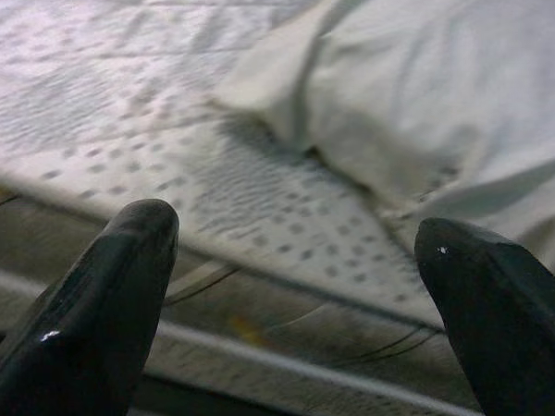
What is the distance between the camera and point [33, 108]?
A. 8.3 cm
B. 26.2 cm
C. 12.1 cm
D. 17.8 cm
B. 26.2 cm

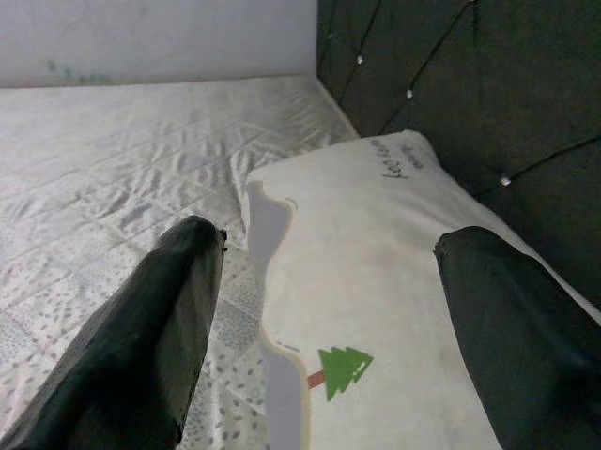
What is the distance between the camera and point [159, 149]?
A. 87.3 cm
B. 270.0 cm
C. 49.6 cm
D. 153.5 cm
A. 87.3 cm

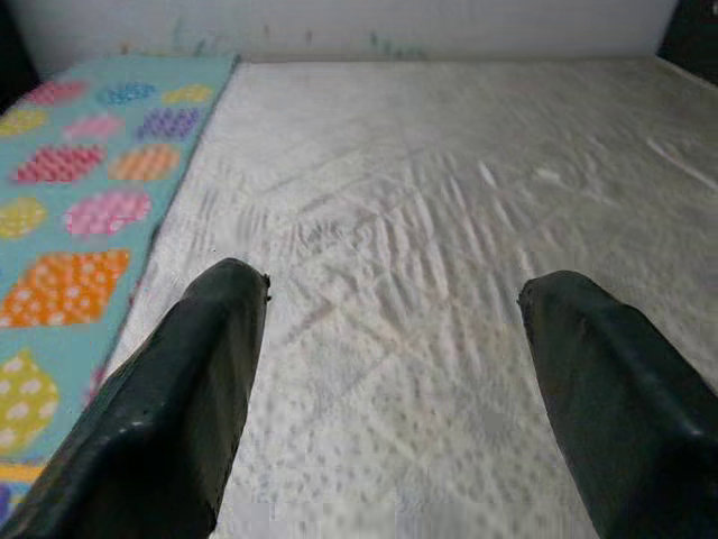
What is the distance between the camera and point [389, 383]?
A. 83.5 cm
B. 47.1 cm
B. 47.1 cm

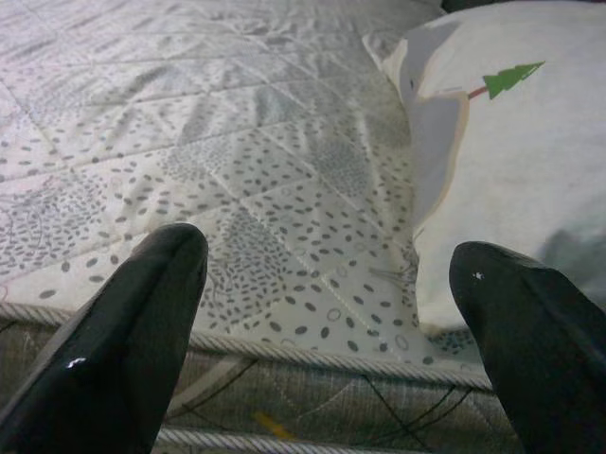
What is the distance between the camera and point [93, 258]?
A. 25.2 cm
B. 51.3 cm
A. 25.2 cm

